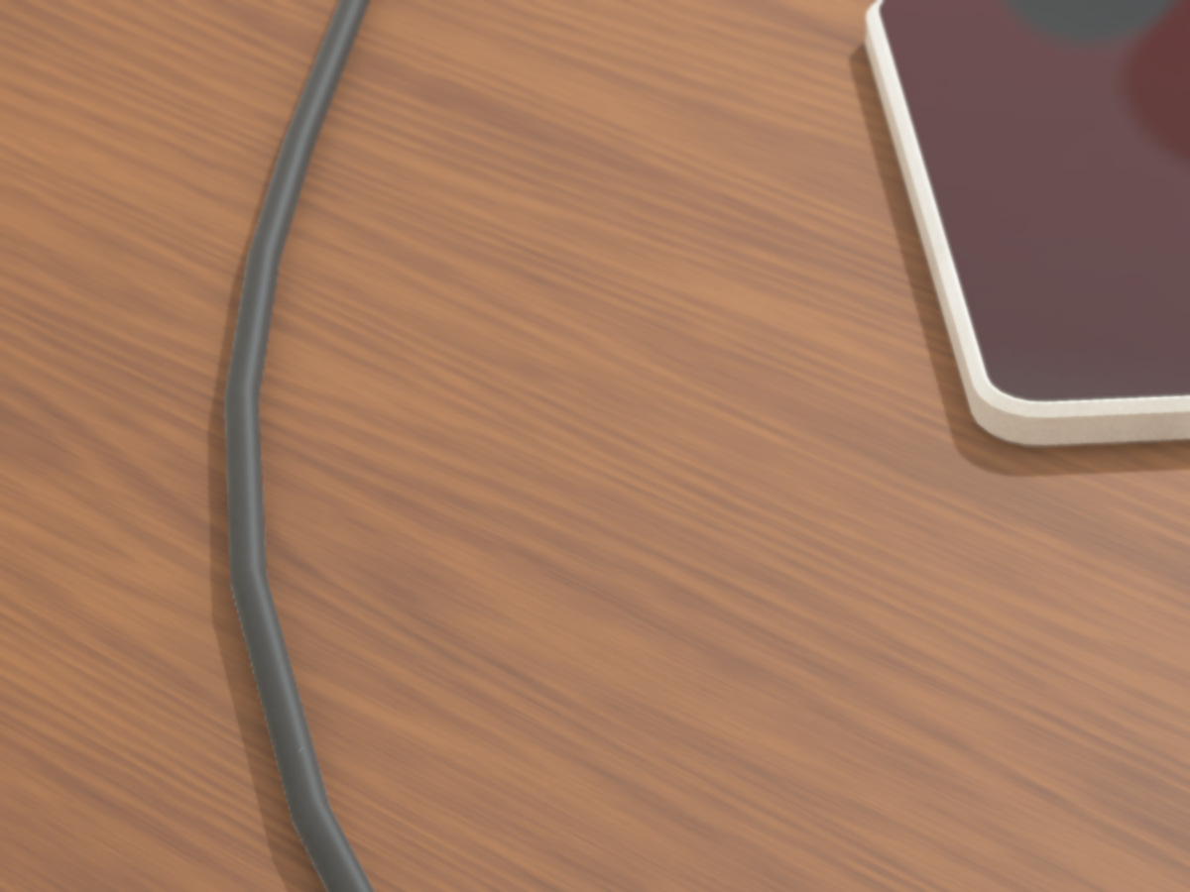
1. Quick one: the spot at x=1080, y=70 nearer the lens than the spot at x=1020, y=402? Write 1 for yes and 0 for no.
0
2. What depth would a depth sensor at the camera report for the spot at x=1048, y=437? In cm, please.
54.8 cm.
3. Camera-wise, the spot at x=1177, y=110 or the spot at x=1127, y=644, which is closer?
The spot at x=1127, y=644.
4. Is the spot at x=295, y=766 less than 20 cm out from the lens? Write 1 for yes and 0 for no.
0
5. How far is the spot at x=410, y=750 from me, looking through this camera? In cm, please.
48.9 cm.
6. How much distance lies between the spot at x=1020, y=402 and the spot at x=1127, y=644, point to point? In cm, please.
5.3 cm.
